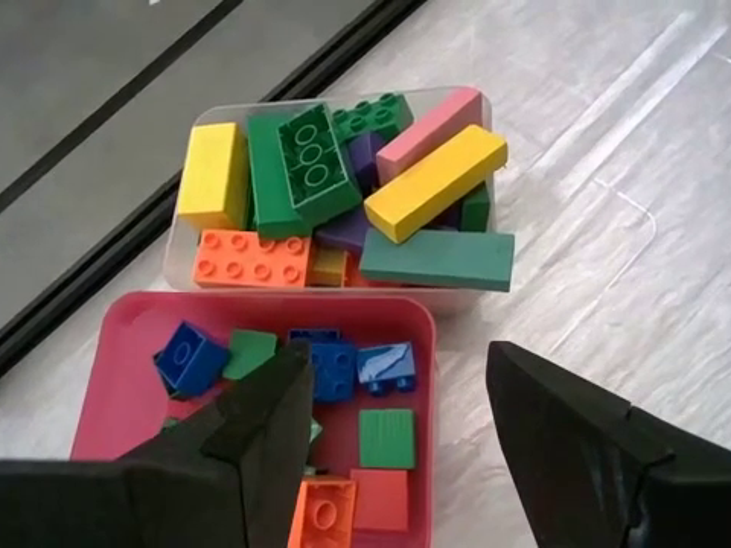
the block at x=443, y=177 measured length: 3.1 inches
the block at x=443, y=177 measured width: 1.1 inches
